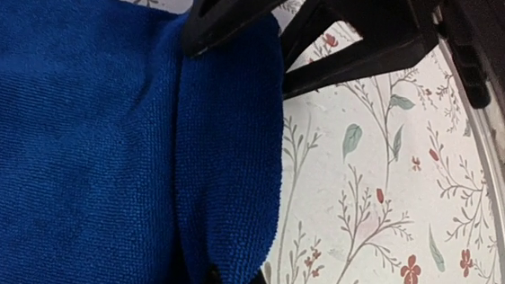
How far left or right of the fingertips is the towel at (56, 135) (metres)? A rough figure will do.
0.07 metres to the left
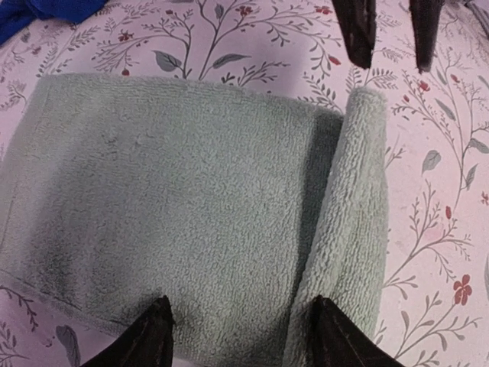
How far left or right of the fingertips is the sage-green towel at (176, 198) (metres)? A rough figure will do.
0.03 metres to the left
